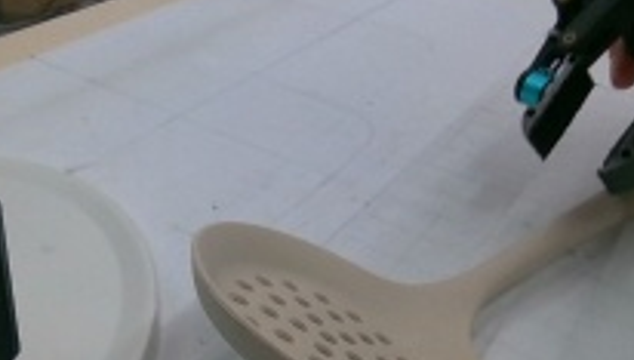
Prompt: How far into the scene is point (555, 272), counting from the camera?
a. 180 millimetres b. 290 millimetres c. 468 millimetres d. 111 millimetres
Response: b

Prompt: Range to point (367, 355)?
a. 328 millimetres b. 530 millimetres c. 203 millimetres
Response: c

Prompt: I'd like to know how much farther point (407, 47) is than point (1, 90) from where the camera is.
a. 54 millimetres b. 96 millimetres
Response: b

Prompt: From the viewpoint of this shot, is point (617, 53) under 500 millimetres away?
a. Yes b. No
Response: a

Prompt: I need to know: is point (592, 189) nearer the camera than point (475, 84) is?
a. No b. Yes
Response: b

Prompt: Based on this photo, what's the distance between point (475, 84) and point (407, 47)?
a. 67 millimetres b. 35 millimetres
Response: a

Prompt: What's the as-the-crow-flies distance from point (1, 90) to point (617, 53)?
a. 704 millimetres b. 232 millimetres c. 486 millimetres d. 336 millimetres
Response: d

